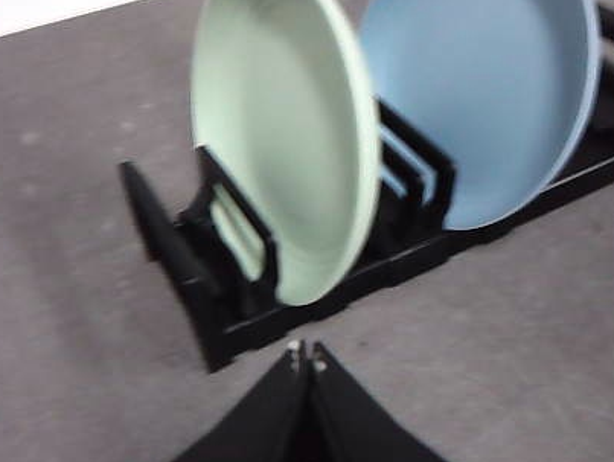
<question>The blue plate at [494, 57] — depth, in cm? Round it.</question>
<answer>45</answer>
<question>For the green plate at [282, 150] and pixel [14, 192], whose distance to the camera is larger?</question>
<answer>pixel [14, 192]</answer>
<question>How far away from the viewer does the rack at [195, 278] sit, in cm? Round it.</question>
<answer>37</answer>
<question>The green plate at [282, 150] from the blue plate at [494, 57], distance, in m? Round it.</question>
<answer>0.15</answer>
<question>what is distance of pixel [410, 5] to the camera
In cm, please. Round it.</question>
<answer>50</answer>
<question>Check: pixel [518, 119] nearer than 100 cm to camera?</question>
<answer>yes</answer>
